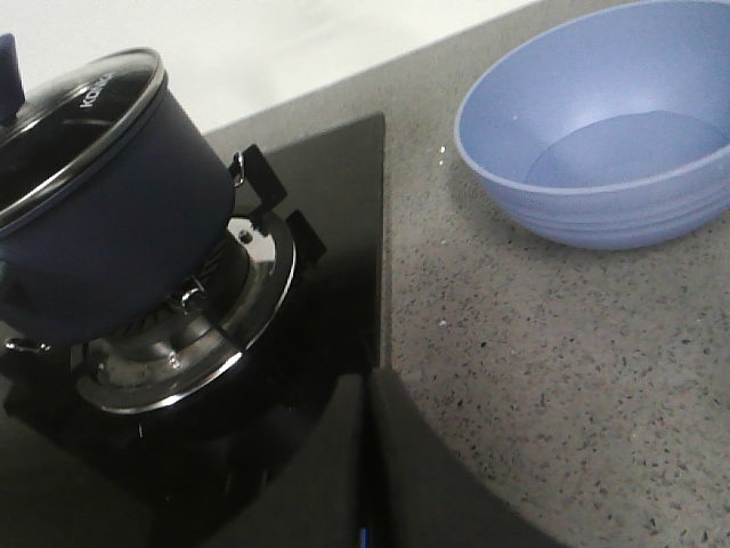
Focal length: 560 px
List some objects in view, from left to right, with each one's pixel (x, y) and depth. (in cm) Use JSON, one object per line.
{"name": "dark blue cooking pot", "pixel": [111, 196], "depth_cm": 26.7}
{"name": "blue plastic bowl", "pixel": [608, 128], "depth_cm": 33.3}

